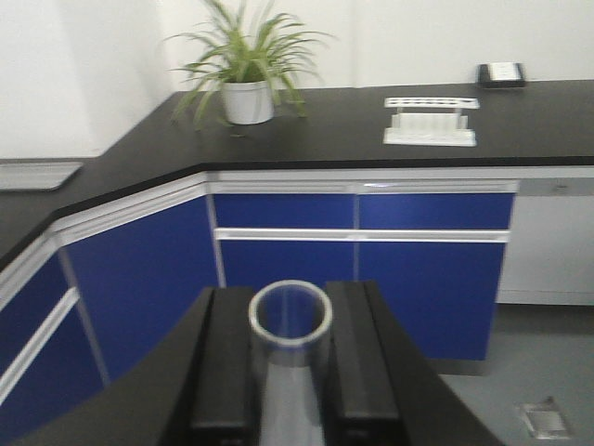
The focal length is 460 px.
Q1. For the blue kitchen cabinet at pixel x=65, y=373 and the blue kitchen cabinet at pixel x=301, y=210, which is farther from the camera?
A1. blue kitchen cabinet at pixel x=301, y=210

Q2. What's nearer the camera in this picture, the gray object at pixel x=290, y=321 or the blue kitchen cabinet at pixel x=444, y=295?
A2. gray object

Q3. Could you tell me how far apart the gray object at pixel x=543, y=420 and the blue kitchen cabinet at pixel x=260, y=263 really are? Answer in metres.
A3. 0.916

